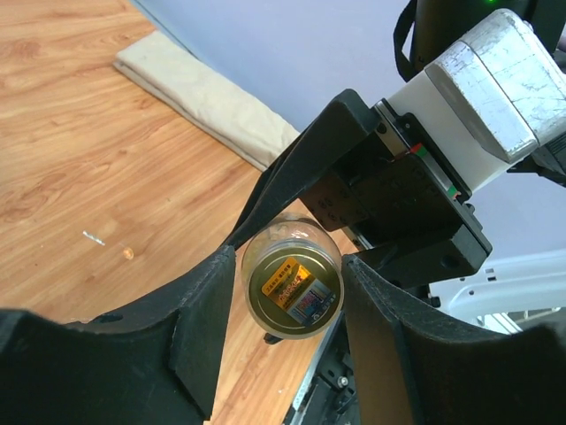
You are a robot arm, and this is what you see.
If you stretched a string from the surface at column 111, row 157 straight to the surface at column 129, row 389, how long would it be?
approx. 45.1 cm
Can you tell me whether the surface at column 426, row 352 or the surface at column 340, row 333 is closer to the camera?
the surface at column 426, row 352
Work out how far the surface at column 78, row 49 is from the camera's viewpoint.
approx. 51.0 cm
What's the camera's distance to the surface at column 490, row 96?
approx. 10.5 cm
Who's closer to the camera, the surface at column 111, row 157 or the surface at column 129, row 389?
the surface at column 129, row 389
Let me know the depth of the surface at column 424, row 278.
approx. 16.8 cm
how far the surface at column 78, row 49 from the surface at column 490, row 96
approx. 59.2 cm
So how far is the surface at column 424, row 278 from the surface at column 340, row 333?
approx. 34.9 cm
